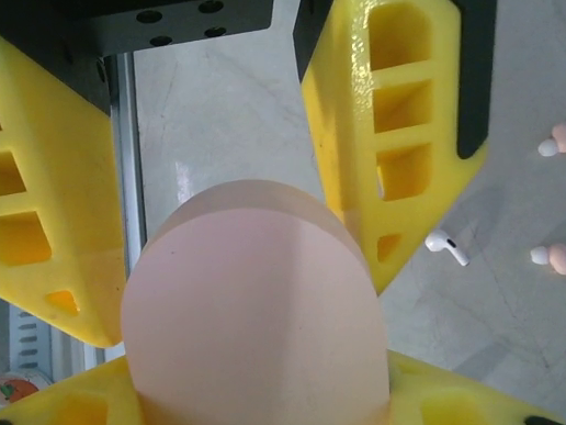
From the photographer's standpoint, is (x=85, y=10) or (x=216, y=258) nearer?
(x=216, y=258)

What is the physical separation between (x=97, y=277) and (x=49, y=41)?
47 mm

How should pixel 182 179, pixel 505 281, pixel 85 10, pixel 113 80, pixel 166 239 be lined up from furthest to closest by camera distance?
pixel 113 80 → pixel 182 179 → pixel 505 281 → pixel 85 10 → pixel 166 239

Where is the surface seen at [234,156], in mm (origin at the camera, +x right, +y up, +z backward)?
(-41, 47, -360)

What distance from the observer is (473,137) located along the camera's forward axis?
0.248 feet

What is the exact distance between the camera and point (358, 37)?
0.070m

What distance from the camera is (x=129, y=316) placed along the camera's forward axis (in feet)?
0.207

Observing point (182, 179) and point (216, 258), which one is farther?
point (182, 179)

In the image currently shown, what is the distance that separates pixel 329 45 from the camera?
0.077 m

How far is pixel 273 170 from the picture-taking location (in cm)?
35.2

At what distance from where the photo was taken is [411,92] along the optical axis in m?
0.078

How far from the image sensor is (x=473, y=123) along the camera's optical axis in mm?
75

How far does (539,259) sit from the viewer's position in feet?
0.998

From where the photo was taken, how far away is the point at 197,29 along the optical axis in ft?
0.374

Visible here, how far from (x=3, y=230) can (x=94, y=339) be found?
0.027m

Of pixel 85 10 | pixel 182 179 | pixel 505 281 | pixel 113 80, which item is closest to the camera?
pixel 85 10

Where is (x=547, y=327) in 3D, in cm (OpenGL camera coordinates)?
(17.9, -7.8, -30.0)

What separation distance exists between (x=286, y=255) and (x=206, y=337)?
0.017 m

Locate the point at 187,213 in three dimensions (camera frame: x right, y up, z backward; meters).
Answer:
(-0.014, 0.000, -0.063)

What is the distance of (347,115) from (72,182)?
5.2 centimetres

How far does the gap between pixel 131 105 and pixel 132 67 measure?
3.9 cm

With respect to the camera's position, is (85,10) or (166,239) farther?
(85,10)

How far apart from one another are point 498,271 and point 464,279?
0.93 inches
